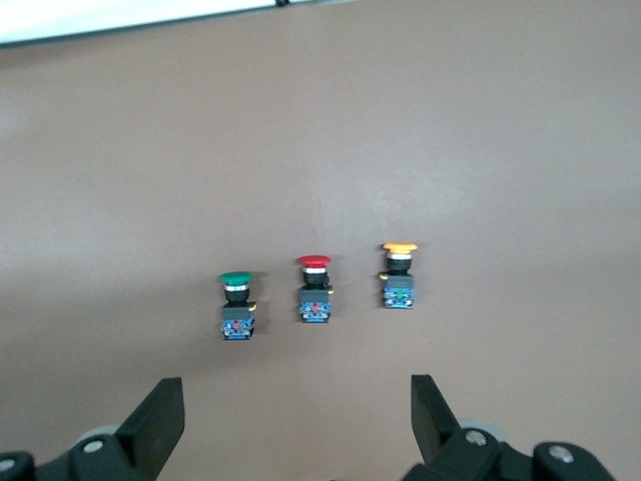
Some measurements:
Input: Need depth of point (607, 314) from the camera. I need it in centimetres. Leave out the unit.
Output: 48.6
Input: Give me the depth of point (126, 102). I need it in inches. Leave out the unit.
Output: 18.7
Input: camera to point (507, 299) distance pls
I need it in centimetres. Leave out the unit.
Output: 48.4
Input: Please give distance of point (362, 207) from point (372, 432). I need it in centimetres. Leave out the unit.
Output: 28.3
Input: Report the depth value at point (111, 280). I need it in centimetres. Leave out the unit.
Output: 48.0
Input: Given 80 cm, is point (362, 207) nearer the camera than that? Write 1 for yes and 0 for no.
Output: 1
